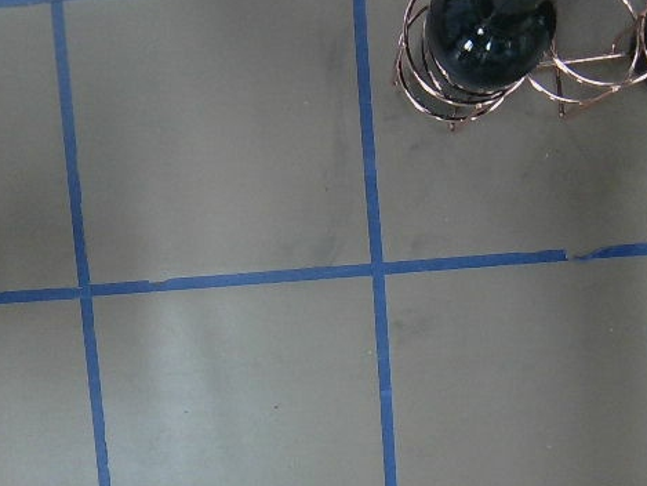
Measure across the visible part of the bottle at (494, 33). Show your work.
True span ≈ 7.0 cm
Endpoints: (425, 33), (553, 33)
Apparent span = 553 - 425 = 128 px
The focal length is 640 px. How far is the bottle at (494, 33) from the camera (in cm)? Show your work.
Depth = focal length * true span / apparent span = 640 * 7.0 / 128 = 35.0 cm
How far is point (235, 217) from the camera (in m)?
0.524
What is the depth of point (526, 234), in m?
0.519
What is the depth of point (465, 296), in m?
0.525
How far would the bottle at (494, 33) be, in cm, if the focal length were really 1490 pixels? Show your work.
Depth = focal length * true span / apparent span = 1490 * 7.0 / 128 = 81.5 cm
